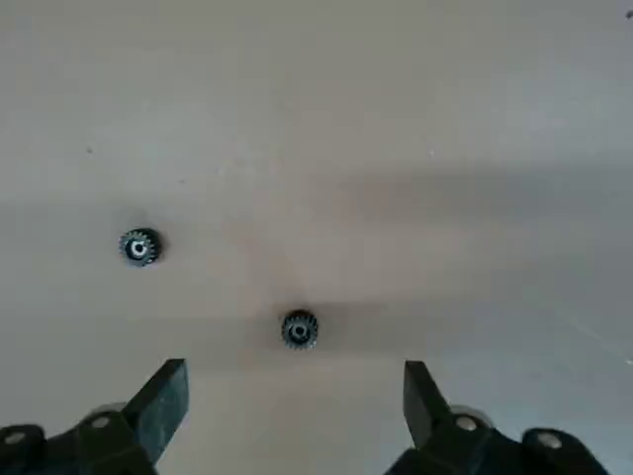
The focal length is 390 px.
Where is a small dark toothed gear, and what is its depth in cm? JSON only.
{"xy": [300, 327], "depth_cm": 23.0}
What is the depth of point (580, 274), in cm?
22.1
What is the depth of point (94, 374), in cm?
24.8
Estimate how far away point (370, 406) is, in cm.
24.3
